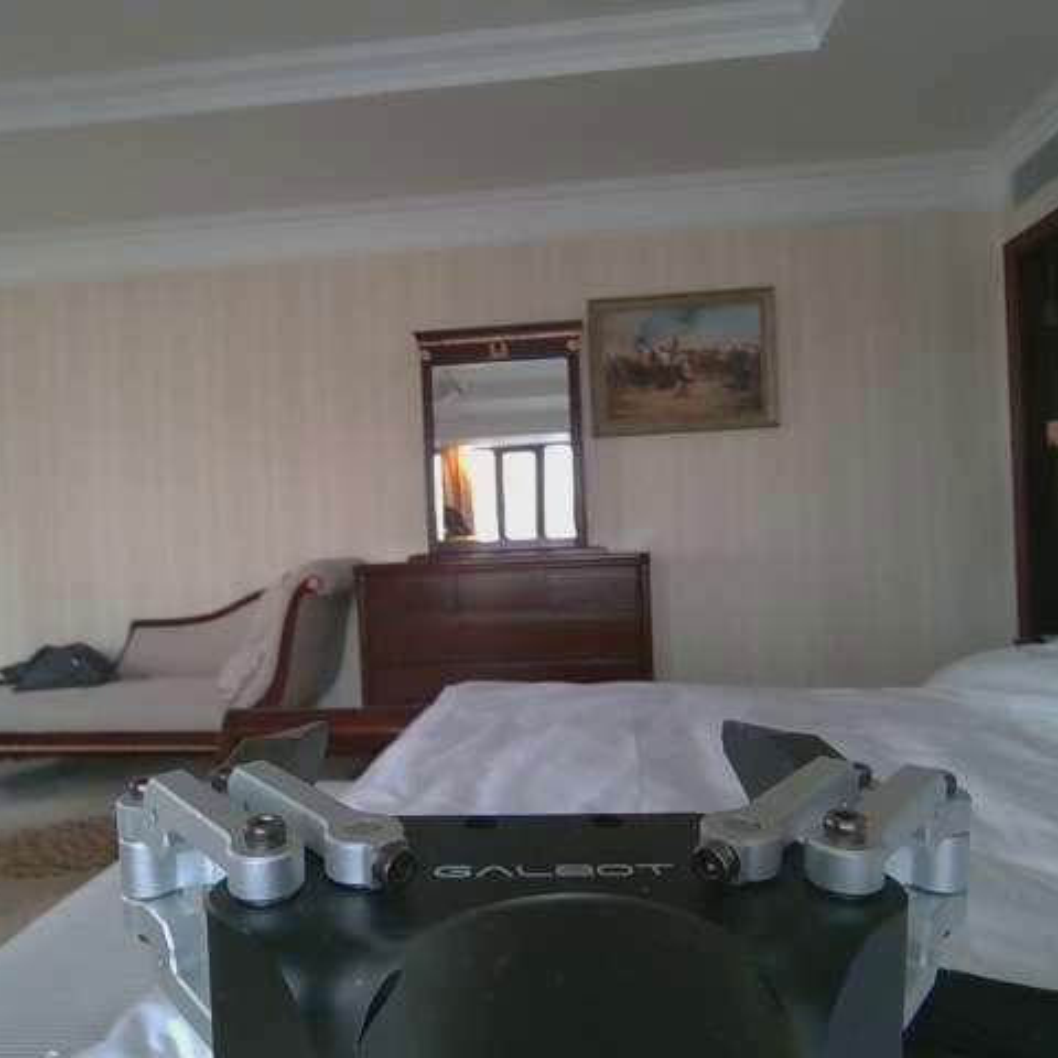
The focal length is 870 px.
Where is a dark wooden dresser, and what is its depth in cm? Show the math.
Position in the image: (547, 616)
Endpoints: (361, 635), (649, 617)
Size in the image = √((649 - 361)² + (635 - 617)²) = 289 px
Real size ≈ 113.1 cm
Distance from the camera = focal length · real size / size in the image = 870 · 113.1 / 289 = 340.5 cm
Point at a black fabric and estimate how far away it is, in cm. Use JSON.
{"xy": [58, 666], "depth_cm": 375.1}
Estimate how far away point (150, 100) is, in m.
2.975
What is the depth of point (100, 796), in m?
3.361
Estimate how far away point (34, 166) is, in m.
3.350
